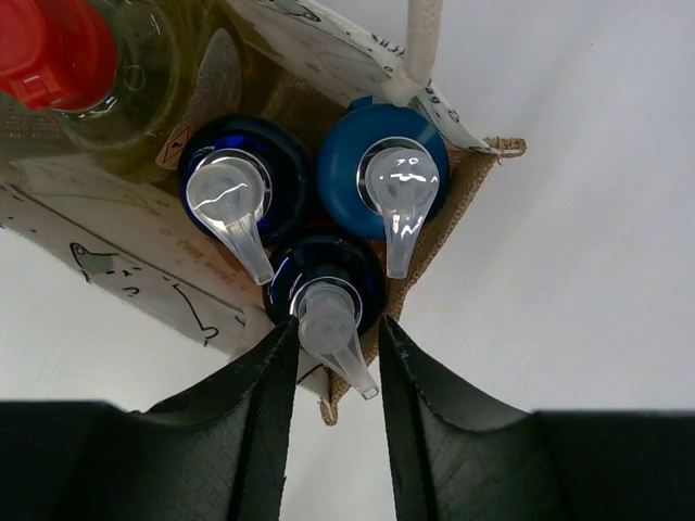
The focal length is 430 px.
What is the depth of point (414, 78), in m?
0.138
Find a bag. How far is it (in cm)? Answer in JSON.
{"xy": [128, 236], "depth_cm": 18.5}
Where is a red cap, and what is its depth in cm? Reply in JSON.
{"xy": [59, 54], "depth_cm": 9.5}
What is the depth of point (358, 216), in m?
0.171
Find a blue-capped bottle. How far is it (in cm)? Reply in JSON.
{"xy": [244, 173], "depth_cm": 12.9}
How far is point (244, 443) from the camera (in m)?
0.065
